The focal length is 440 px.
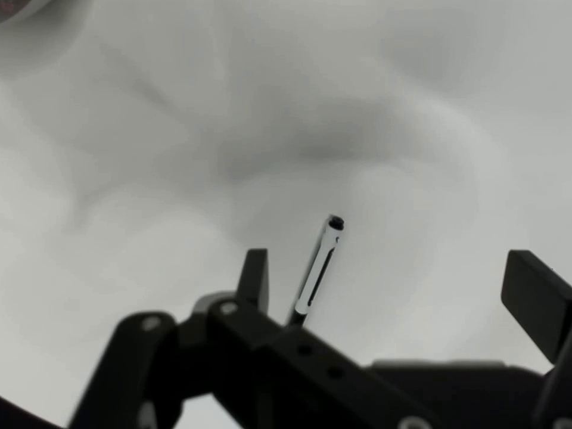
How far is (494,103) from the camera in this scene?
254mm

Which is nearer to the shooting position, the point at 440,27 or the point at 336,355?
the point at 336,355

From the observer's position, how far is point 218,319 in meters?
0.111

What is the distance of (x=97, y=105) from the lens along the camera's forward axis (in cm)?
26.8

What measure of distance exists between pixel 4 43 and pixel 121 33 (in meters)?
0.069

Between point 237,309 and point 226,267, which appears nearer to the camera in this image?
point 237,309

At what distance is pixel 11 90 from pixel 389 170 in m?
0.234

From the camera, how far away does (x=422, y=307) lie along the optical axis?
1.027 ft

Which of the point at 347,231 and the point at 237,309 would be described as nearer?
the point at 237,309

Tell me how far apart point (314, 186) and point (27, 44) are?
186 millimetres

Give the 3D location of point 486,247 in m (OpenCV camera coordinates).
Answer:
(0.136, 0.022, 0.292)

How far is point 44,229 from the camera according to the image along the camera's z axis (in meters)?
0.304

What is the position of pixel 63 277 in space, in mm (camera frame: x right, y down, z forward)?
(-159, 45, 319)

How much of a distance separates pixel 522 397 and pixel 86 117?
269 mm

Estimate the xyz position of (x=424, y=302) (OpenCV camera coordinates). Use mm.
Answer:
(100, 63, 312)

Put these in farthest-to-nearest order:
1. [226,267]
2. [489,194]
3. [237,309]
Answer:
[226,267], [489,194], [237,309]

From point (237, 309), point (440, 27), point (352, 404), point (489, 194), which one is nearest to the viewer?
point (352, 404)

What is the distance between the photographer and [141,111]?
10.56 inches

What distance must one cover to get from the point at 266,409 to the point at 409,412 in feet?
0.126

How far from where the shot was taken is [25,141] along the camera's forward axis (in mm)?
280

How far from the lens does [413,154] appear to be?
0.884ft

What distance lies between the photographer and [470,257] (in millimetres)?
295
